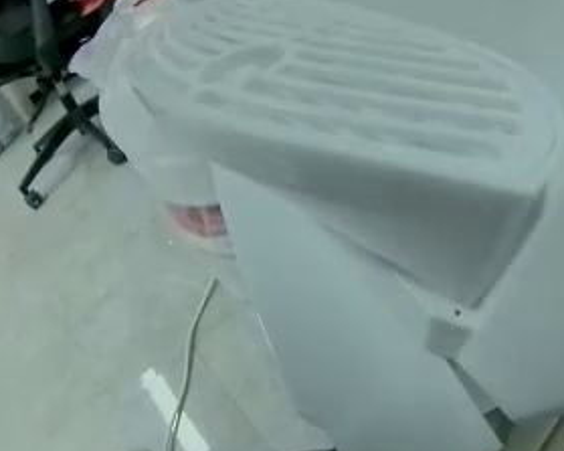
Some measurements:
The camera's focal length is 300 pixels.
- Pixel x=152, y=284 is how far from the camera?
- Approximately 68.5 centimetres.
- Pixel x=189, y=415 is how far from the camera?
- Approximately 47.4 centimetres.
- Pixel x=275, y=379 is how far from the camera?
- Approximately 46.5 centimetres.
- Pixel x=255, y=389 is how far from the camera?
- Approximately 46.6 centimetres.
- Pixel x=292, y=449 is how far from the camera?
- Approximately 38.3 centimetres.
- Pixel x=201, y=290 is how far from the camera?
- Approximately 63.1 centimetres.
